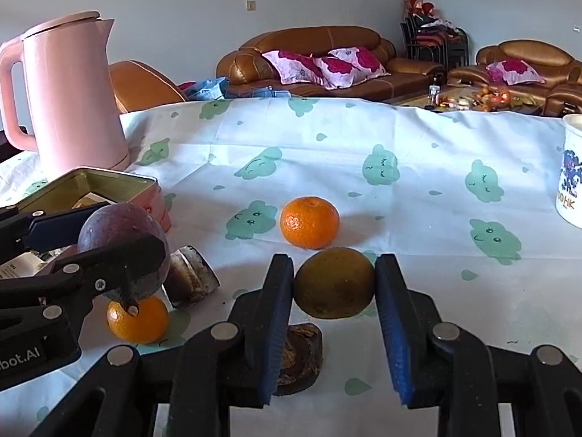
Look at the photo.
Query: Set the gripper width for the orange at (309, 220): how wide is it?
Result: about 0.047 meters
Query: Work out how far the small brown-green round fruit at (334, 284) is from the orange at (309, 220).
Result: about 0.159 meters
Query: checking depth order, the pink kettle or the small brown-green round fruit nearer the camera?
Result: the small brown-green round fruit
